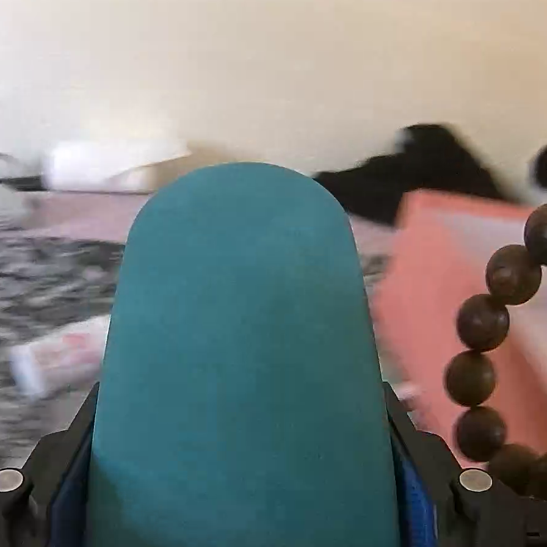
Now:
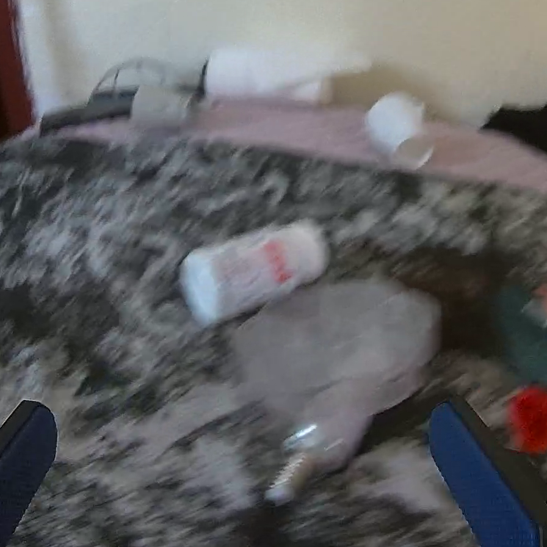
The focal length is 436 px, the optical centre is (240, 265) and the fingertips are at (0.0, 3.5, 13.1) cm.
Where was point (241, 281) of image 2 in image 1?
[55, 365]
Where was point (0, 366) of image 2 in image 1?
out of view
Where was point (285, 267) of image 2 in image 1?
[86, 352]
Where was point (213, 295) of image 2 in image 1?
[36, 377]
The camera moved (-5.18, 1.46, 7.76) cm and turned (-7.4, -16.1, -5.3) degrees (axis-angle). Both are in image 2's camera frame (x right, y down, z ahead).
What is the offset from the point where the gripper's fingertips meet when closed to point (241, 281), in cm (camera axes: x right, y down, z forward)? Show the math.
Match in image 1: (55, 365)
Lens distortion: too large to triangulate
Depth by eye ≈ 23.1 cm
Right of the camera = (x − centre x) × depth ÷ focal length = (241 − 240) × 23.1 ÷ 436 = 0.1 cm
Down from the camera = (y − centre y) × depth ÷ focal length = (281 − 265) × 23.1 ÷ 436 = 0.8 cm
From the fingertips = (right, down, depth) − fingertips = (0.1, 0.8, 23.1) − (0.0, 3.5, 13.1) = (0.1, -2.7, 10.0) cm
If I closed now, would that point be between the fingertips? no
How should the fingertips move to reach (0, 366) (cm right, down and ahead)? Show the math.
Match in image 1: out of view, so can't triangulate
Depth by eye ≈ 21.6 cm
Right of the camera ≈ -13.6 cm
Down from the camera ≈ 5.7 cm
From the fingertips = (right, down, depth) − fingertips = (-13.6, 5.7, 21.6) − (0.0, 3.5, 13.1) = (-13.6, 2.2, 8.5) cm
If I closed now, would that point be between the fingertips? no
